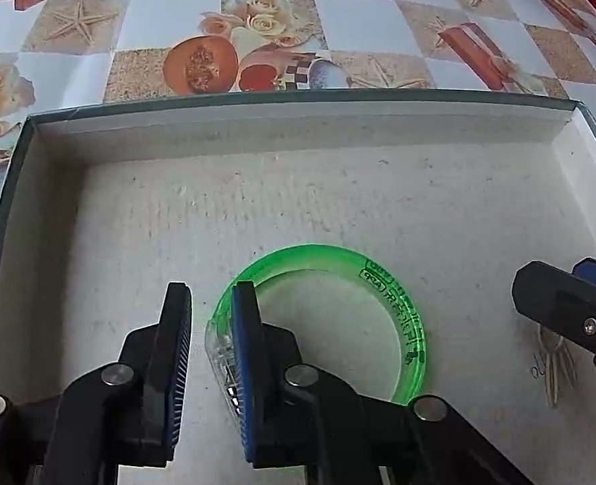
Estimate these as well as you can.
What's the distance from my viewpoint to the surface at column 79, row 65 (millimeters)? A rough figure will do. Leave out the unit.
195

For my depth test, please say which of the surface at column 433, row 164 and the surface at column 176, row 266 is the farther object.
surface at column 433, row 164

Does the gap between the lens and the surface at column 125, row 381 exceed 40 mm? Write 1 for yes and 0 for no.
1

